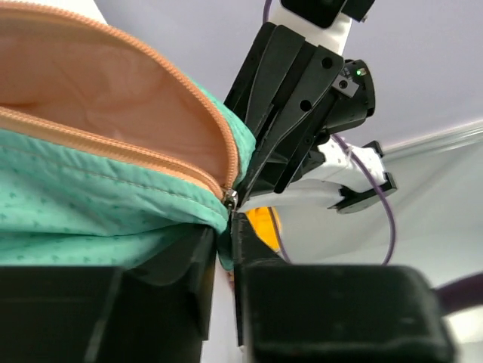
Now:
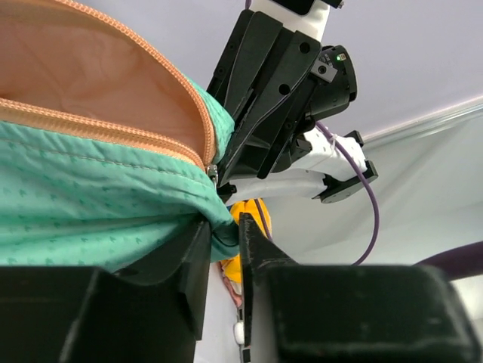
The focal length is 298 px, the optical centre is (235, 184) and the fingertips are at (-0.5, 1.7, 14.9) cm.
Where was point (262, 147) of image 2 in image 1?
[280, 163]
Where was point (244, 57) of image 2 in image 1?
[265, 72]
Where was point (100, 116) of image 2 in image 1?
[123, 130]
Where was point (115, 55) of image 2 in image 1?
[140, 72]
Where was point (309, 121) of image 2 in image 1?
[323, 134]
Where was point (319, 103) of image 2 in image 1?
[336, 117]
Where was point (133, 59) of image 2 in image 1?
[158, 76]
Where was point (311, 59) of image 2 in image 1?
[333, 74]
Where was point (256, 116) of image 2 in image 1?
[277, 133]
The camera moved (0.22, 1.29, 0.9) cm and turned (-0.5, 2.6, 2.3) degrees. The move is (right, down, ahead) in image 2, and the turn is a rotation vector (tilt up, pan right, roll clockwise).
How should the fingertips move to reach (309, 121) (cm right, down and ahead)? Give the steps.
Same point in image 1: (323, 134)
Lens distortion: small
With the camera's turn undone = (323, 134) rotated by (0.5, -2.6, -2.3) degrees = (307, 129)
Shift in y = 129 - 121 = 8 px, too small to triangulate
Depth ≈ 31.3 cm
Right of the camera = (x - centre x) * depth / focal length = (309 - 235) * 31.3 / 298 = 7.8 cm
Down from the camera = (y - centre y) * depth / focal length = (121 - 184) * 31.3 / 298 = -6.6 cm
Offset = (right, down, depth) - fingertips = (7.8, -6.6, 31.3) - (-0.5, 1.7, 14.9) = (8.3, -8.3, 16.4) cm
If I closed now, would that point be between the fingertips? no
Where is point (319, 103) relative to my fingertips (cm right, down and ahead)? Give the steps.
Same point in image 1: (336, 117)
Lens distortion: small
With the camera's turn undone = (336, 117) rotated by (0.5, -2.6, -2.3) degrees = (319, 112)
Shift in y = 112 - 103 = 9 px, too small to triangulate
Depth ≈ 29.0 cm
Right of the camera = (x - centre x) * depth / focal length = (319 - 235) * 29.0 / 298 = 8.2 cm
Down from the camera = (y - centre y) * depth / focal length = (103 - 184) * 29.0 / 298 = -7.9 cm
Offset = (right, down, depth) - fingertips = (8.2, -7.9, 29.0) - (-0.5, 1.7, 14.9) = (8.7, -9.6, 14.1) cm
If I closed now, would that point be between the fingertips? no
